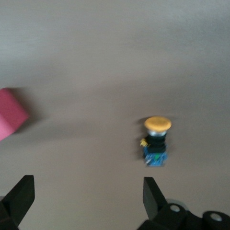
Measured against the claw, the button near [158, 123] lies right.
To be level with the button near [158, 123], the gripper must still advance 5.0 inches.
